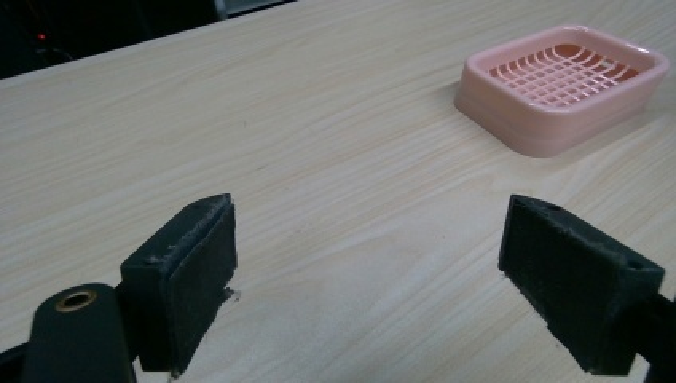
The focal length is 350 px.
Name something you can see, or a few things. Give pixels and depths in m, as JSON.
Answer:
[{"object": "ribbed pink tray", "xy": [562, 83], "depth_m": 0.248}]

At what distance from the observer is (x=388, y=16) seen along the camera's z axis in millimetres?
372

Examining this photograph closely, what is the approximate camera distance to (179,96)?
0.955 feet

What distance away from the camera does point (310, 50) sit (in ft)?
1.088

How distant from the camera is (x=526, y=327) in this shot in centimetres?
15.3

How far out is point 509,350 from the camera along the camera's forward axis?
147mm

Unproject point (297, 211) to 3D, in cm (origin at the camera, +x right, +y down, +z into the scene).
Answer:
(-2.4, 1.1, 20.4)

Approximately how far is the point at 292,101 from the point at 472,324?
0.205 metres

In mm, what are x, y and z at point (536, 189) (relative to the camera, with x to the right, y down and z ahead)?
(118, -2, 205)

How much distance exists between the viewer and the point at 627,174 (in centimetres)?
20.8

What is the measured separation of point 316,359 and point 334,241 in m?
0.060

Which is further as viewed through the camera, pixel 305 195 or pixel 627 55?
pixel 627 55

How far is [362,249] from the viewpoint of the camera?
18.4 centimetres

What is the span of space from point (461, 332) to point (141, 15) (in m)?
1.231

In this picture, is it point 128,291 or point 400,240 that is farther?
point 400,240

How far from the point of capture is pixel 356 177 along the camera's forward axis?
21.9cm

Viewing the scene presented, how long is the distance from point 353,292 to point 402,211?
0.057 meters

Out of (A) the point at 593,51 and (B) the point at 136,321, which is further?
(A) the point at 593,51
